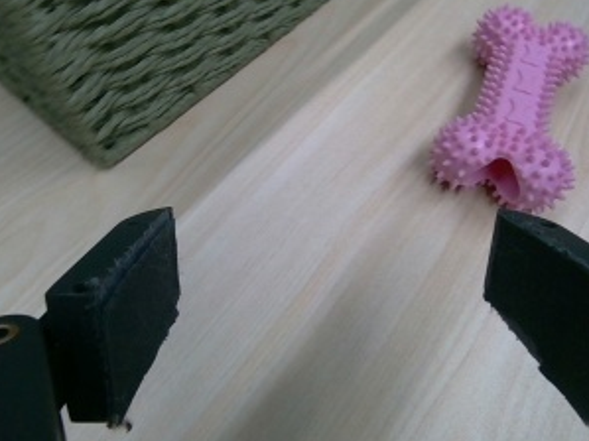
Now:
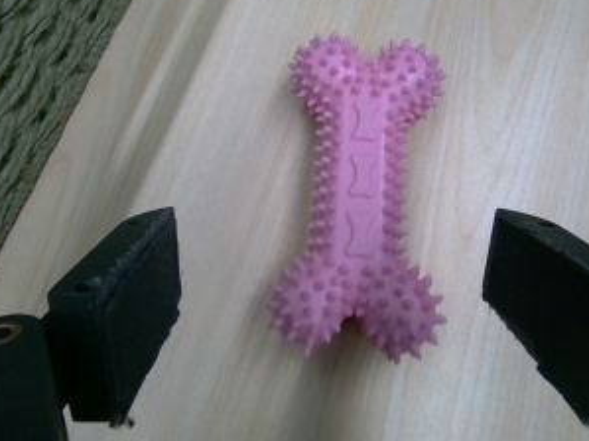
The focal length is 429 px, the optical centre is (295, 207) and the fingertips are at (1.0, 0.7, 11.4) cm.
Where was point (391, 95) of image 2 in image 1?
[553, 47]
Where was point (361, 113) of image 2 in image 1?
[530, 50]
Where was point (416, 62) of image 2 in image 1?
[576, 33]
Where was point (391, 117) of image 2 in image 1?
[551, 58]
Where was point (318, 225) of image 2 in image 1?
[485, 101]
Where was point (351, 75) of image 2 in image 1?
[527, 29]
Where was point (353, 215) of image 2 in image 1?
[515, 98]
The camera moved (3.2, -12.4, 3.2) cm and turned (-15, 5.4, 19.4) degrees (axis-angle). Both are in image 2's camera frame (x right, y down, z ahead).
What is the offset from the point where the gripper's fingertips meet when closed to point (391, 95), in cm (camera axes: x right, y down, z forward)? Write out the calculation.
Match in image 1: (553, 47)
Lens distortion: small
Without the rotation = (553, 47) rotated by (15, -5.4, -19.4) degrees = (445, -170)
Shift in y = -170 - 95 = -265 px
Pixels from centre = -170 - 207 = -377 px
Depth = (focal length * move down - pixels from centre * move ahead) / shift = (429 * (-12.4) - (-377) * 3.2) / (-265) = (-5319.6 - (-1206.4)) / (-265) = -4113.2 / (-265) = 15.5 cm
Right of the camera = (x - centre x) * depth / focal length = (391 - 295) * 15.5 / 429 = 3.5 cm
Down from the camera = (y - centre y) * depth / focal length = (95 - 207) * 15.5 / 429 = -4.0 cm
From the fingertips = (right, down, depth) - fingertips = (3.5, -4.0, 15.5) - (1.0, 0.7, 11.4) = (2.5, -4.7, 4.1) cm
Would the fingertips close on that exact spot? no
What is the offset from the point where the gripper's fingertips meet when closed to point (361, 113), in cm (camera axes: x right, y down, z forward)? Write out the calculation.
Match in image 1: (530, 50)
Lens distortion: small
Without the rotation = (530, 50) rotated by (15, -5.4, -19.4) degrees = (422, -158)
Shift in y = -158 - 113 = -271 px
Pixels from centre = -158 - 207 = -365 px
Depth = (focal length * move down - pixels from centre * move ahead) / shift = (429 * (-12.4) - (-365) * 3.2) / (-271) = (-5319.6 - (-1168)) / (-271) = -4151.6 / (-271) = 15.3 cm
Right of the camera = (x - centre x) * depth / focal length = (361 - 295) * 15.3 / 429 = 2.4 cm
Down from the camera = (y - centre y) * depth / focal length = (113 - 207) * 15.3 / 429 = -3.4 cm
From the fingertips = (right, down, depth) - fingertips = (2.4, -3.4, 15.3) - (1.0, 0.7, 11.4) = (1.4, -4.1, 3.9) cm
Would the fingertips close on that exact spot? no
